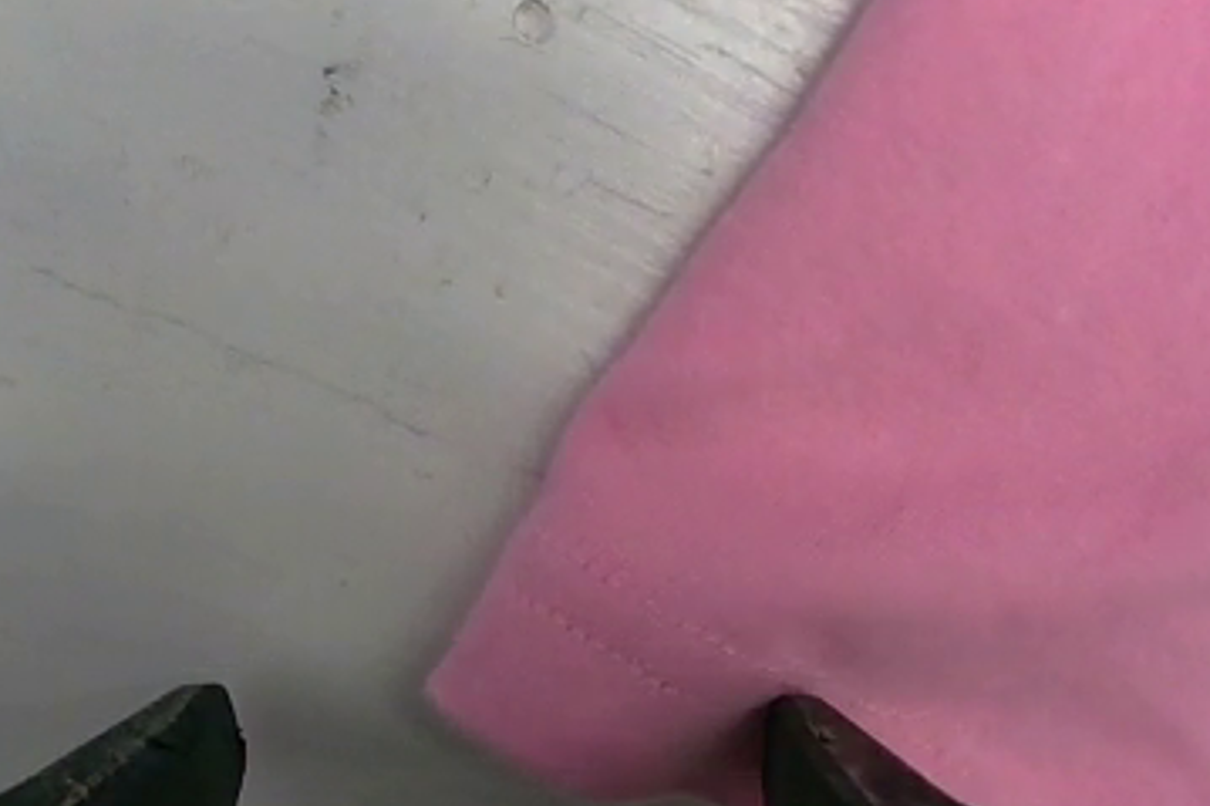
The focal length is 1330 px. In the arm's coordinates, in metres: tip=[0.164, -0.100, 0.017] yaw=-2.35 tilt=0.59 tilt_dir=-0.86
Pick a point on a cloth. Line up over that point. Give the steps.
Cloth: pixel (1130, 409)
Where the gripper would land: (492, 697)
Gap right in the image ≈ 0.070 m
Gap up in the image ≈ 0.034 m
Image right, in the arm's axes = (cos(yaw), sin(yaw)) = (cos(-2.35), sin(-2.35)) = (-0.703, -0.711)
Image up, in the arm's axes = (-sin(yaw), cos(yaw)) = (0.711, -0.703)
Move = gap right × image right + gap up × image up = 0.070 × (-0.703, -0.711) + 0.034 × (0.711, -0.703) = (-0.025, -0.074) m
Target = tip + move = (0.164, -0.100) + (-0.025, -0.074) = (0.139, -0.174) m
Distance to move = √((-0.025)² + (-0.074)²) = 0.078 m
Lined up before the move (within 0.02 m)? 0.078 ≥ 0.02, so no
